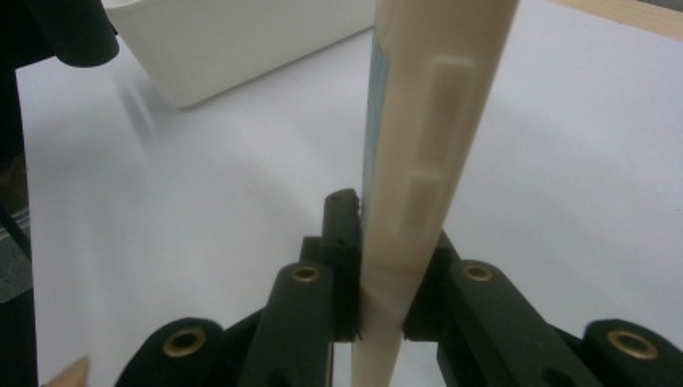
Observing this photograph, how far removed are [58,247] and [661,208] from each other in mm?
377

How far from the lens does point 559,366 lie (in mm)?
49

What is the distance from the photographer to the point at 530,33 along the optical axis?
325 millimetres

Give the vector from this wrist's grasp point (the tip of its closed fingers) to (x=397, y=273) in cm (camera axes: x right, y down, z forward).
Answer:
(0.2, 1.0, -4.2)

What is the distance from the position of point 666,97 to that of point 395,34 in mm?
310

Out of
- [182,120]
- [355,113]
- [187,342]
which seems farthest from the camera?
[182,120]

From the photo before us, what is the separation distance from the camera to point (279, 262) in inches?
8.21

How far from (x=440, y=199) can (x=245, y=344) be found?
4.5 centimetres

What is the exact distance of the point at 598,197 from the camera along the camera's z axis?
0.208m

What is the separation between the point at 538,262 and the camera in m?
0.188

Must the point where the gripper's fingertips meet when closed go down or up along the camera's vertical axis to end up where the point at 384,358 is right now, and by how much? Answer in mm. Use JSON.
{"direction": "down", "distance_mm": 36}

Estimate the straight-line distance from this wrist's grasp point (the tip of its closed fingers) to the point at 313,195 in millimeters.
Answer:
127

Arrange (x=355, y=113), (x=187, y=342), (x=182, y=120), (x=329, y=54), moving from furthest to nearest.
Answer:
(x=329, y=54) > (x=182, y=120) > (x=355, y=113) > (x=187, y=342)

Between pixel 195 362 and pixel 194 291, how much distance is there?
0.541 feet

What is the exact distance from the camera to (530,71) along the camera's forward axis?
289 mm

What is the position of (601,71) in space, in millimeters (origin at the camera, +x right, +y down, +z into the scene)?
(209, -97, 278)

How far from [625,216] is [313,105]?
22.8cm

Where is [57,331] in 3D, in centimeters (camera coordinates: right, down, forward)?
(-16.2, 7.9, 19.8)

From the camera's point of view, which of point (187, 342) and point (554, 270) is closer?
point (187, 342)

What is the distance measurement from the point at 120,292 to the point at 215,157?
0.114 metres

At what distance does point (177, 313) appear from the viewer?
0.643 feet

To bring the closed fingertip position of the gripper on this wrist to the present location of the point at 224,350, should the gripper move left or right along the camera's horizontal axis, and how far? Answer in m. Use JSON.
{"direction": "left", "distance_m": 0.029}

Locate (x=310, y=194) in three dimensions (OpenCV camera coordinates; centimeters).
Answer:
(-2.1, 0.1, 23.8)

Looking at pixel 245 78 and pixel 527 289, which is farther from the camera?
pixel 245 78

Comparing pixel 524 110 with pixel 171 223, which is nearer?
pixel 171 223

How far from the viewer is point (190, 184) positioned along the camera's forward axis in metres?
0.258

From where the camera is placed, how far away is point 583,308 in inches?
6.73
